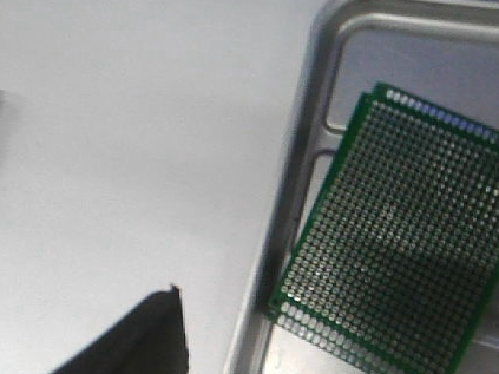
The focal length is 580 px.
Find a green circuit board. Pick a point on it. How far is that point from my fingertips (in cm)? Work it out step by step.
Where the fingertips would meet: at (347, 327), depth ≈ 11.7 cm
Green circuit board: at (413, 235), depth ≈ 18.2 cm
Forward = object depth − fingertip depth = 18.2 − 11.7 = 6.5 cm
Right of the fingertips ≈ 2.2 cm
Down from the fingertips ≈ -1.1 cm
Total distance = √(forward² + right² + down²) = √(6.5² + 2.2² + (-1.1)²) = 6.9 cm
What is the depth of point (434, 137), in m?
0.185
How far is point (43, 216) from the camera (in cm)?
22.2
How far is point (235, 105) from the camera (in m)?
0.210
